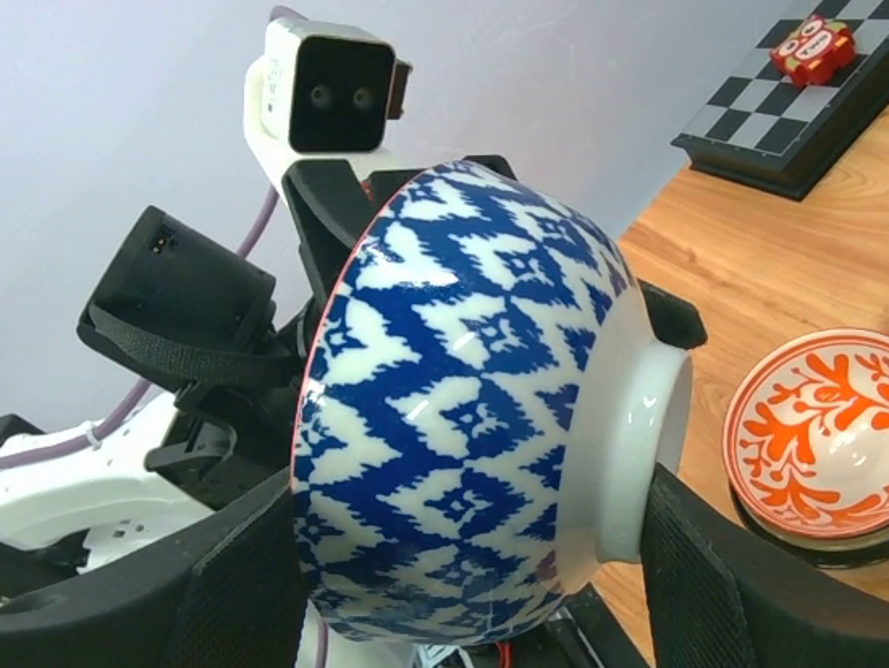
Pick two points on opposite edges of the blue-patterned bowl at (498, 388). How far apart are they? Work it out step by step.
Real size ≈ 8.9 cm
Edges: (398, 638), (571, 211)
Apparent size = sqrt((571 - 398)^2 + (638 - 211)^2) = 461 px
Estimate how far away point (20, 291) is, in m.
0.603
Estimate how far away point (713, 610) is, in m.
0.089
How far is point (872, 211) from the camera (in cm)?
52.5
